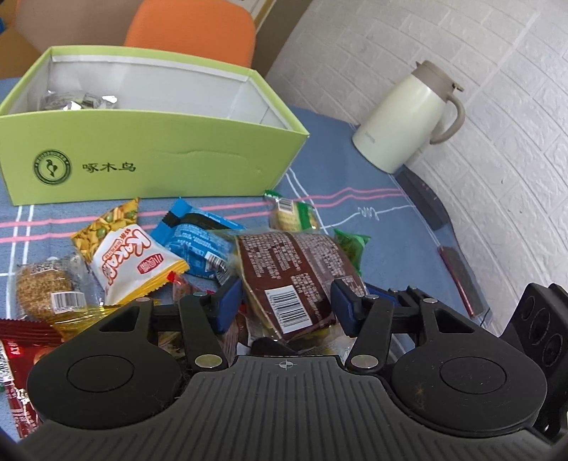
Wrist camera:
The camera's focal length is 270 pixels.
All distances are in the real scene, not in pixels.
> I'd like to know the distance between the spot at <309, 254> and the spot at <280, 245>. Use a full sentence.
The spot at <309, 254> and the spot at <280, 245> are 1.9 cm apart.
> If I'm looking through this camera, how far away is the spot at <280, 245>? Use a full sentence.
In camera coordinates, the spot at <280, 245> has a depth of 16.9 cm.
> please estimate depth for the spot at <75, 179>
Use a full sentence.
The camera is separated from the spot at <75, 179> by 15.7 cm.
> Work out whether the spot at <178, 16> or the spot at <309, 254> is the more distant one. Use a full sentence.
Between the spot at <178, 16> and the spot at <309, 254>, the greater distance from the camera belongs to the spot at <178, 16>.
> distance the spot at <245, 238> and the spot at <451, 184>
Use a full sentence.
The spot at <451, 184> lies at a distance from the spot at <245, 238> of about 53.8 cm.
